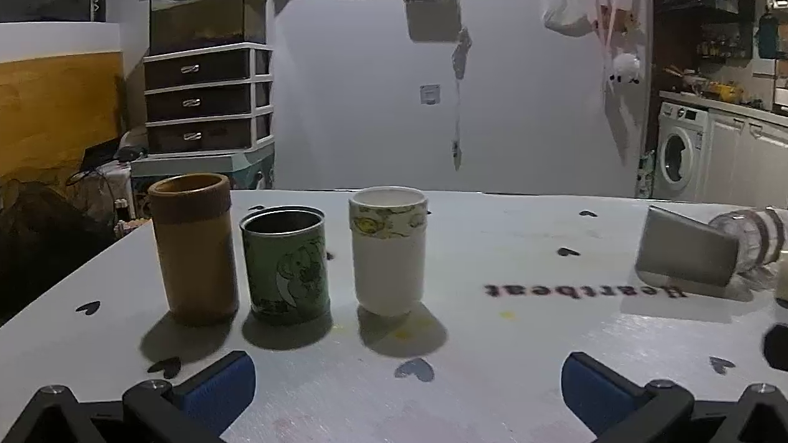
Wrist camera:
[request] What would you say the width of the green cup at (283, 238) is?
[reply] 68 millimeters
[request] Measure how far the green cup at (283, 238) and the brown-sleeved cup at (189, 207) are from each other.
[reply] 80 millimeters
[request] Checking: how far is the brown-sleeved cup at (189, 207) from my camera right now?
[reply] 335 millimeters
